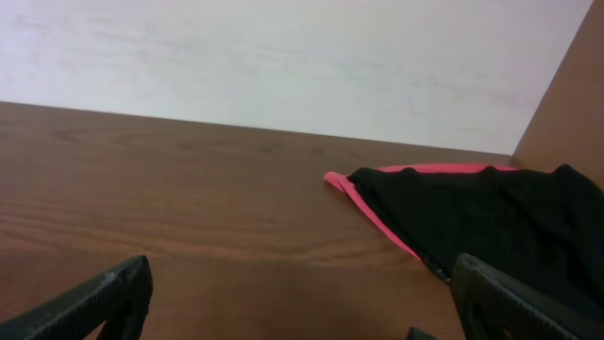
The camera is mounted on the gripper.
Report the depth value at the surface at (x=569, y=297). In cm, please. 31.7
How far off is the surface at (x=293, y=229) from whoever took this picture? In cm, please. 37.0
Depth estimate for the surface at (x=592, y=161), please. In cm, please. 52.1
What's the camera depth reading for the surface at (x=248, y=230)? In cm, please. 35.8
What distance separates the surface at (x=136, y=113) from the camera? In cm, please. 58.2
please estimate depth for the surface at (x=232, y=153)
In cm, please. 51.0
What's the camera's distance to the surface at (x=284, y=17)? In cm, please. 52.0
